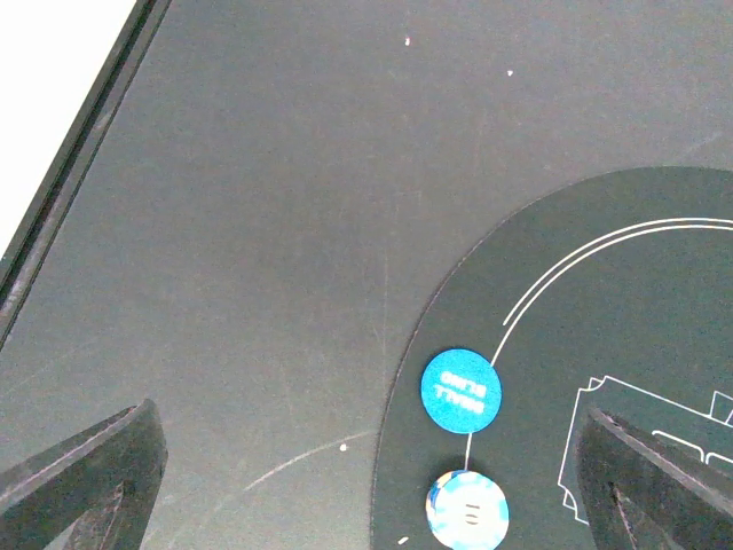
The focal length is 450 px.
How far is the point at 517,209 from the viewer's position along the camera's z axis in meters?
0.313

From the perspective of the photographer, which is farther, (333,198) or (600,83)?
(600,83)

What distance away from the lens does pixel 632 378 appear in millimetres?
279

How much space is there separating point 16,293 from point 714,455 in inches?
16.98

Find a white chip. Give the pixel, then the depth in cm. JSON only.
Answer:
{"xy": [467, 510], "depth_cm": 23.2}

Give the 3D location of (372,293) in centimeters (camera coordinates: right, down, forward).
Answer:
(0.3, 1.0, 28.4)

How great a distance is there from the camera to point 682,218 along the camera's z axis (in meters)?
0.321

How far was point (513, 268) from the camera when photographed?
0.296 m

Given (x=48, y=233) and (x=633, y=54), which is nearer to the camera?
(x=48, y=233)

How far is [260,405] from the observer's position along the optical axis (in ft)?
0.842

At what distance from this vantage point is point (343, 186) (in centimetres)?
30.7

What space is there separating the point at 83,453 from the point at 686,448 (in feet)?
1.042

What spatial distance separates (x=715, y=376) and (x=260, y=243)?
30.3 centimetres

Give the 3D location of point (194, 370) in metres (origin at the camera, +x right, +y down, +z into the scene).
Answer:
(-0.101, 0.053, 0.259)

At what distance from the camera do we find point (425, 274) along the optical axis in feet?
0.955

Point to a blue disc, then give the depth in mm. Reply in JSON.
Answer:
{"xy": [460, 390], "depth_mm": 261}

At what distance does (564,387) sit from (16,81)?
1.368 feet

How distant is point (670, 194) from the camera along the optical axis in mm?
326

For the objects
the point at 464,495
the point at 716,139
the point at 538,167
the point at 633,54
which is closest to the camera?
the point at 464,495
